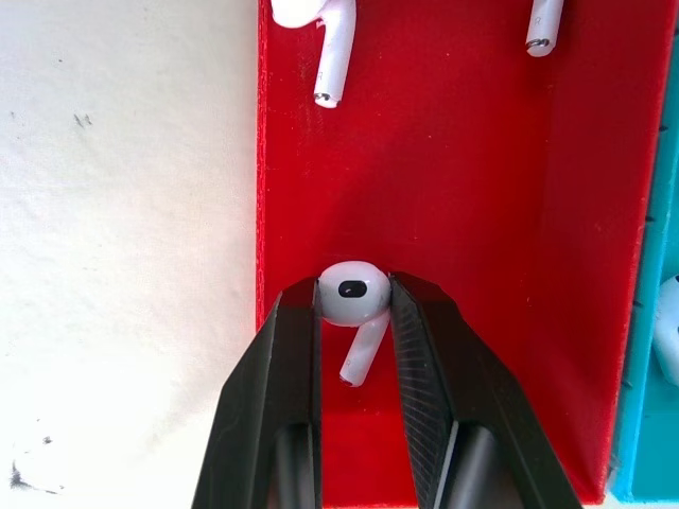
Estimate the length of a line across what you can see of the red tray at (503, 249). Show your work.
Physical size ≈ 8.8 cm
Opposite edges: (256, 247), (638, 251)
Size in pixels = √((638 - 256)² + (251 - 247)²) = 382 px
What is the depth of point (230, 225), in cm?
11.2
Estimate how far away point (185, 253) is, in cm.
11.3
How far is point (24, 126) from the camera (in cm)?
10.7
